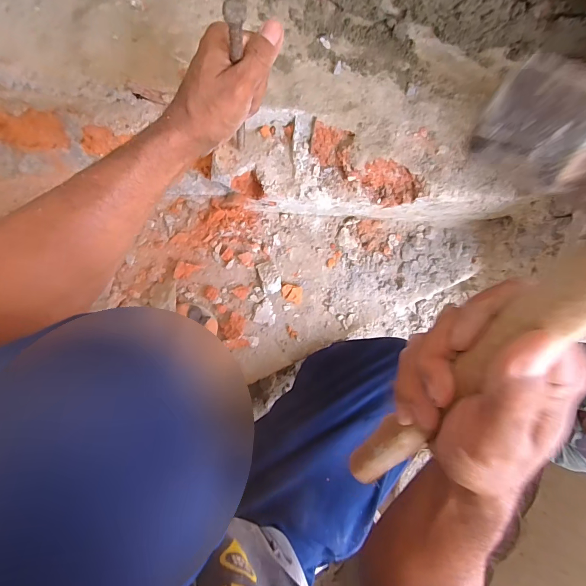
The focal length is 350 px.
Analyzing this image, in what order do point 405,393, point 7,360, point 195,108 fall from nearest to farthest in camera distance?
point 7,360
point 405,393
point 195,108

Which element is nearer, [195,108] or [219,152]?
[195,108]

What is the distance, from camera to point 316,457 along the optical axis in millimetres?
455

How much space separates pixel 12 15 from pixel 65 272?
0.38m

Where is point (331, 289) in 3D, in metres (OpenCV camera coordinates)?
(0.069, -0.006, 0.624)

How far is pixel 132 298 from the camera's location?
576mm

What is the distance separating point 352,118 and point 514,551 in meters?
1.71

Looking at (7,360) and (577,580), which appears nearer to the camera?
(7,360)

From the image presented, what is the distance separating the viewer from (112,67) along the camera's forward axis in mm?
442

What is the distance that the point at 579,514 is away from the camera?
1340 mm

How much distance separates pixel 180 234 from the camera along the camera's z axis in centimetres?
58.8

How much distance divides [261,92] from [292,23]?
20.9 centimetres

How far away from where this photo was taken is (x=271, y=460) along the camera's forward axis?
17.01 inches

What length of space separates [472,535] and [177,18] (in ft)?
2.04

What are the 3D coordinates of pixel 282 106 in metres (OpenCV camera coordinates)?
(-0.014, -0.250, 0.472)

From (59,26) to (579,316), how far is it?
601 mm

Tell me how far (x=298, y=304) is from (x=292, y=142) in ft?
0.84

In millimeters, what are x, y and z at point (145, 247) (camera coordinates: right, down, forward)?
(-243, -76, 582)

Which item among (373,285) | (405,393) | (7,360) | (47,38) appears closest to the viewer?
(7,360)

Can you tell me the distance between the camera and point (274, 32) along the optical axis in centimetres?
30.4

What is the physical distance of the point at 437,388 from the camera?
0.19 m

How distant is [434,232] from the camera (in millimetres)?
653

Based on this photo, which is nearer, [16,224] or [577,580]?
[16,224]
